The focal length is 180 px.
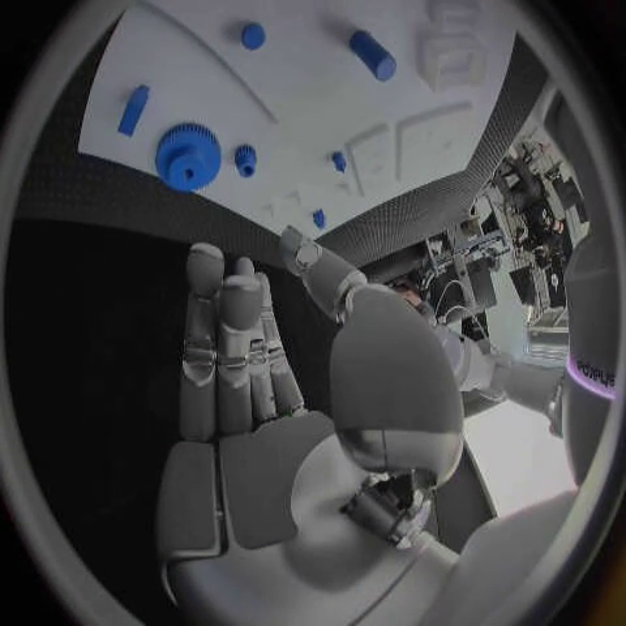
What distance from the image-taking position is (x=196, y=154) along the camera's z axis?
0.340 feet

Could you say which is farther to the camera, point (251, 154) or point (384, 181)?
point (384, 181)

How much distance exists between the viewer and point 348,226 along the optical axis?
36.5cm

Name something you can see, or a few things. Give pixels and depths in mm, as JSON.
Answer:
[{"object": "blue gear", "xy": [187, 155], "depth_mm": 98}, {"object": "smaller gear", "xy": [245, 161], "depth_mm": 130}]

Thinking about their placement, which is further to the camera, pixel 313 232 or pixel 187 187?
pixel 313 232

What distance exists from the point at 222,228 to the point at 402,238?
0.537 metres

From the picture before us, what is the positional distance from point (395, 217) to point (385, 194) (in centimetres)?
12.1

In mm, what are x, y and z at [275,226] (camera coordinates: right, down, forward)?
(-56, -119, 284)

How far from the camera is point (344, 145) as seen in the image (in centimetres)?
16.4

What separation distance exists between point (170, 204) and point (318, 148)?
7.14 inches

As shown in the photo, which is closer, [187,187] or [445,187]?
[187,187]

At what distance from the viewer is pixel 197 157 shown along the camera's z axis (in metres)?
0.105

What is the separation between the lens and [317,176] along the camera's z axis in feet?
0.667

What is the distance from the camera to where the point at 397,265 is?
1320 millimetres

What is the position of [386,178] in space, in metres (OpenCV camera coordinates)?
(0.121, -0.168, 0.226)

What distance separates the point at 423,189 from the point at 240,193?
13.19 inches

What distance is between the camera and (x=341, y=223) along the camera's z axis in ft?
1.118

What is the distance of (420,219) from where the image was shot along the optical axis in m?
0.409
